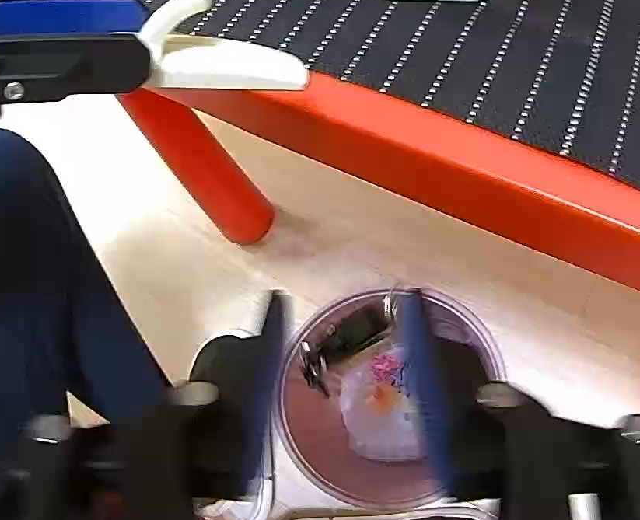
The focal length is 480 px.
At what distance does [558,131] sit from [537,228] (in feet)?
0.13

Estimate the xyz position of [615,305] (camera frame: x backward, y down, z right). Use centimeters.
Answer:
(-56.5, 7.5, 39.9)

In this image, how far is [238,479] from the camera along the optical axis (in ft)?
0.24

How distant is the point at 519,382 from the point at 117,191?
74.7 cm

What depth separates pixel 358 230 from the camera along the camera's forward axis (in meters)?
0.69

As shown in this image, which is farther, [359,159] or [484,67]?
[359,159]

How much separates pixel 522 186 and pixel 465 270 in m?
0.49

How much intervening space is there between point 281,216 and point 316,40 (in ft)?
1.72

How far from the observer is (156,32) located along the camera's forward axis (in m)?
0.12

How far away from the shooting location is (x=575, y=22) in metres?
0.18

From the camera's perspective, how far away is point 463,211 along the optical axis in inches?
7.91

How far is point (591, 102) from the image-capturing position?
6.64 inches

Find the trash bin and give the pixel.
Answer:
(485, 352)

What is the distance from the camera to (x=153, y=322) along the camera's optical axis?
0.73 metres

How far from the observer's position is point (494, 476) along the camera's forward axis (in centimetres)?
6.9

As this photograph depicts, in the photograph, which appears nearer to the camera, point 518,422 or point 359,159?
point 518,422

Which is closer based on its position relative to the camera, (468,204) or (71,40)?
(71,40)

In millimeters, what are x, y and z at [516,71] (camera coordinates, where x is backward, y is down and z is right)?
(-182, -79, 85)
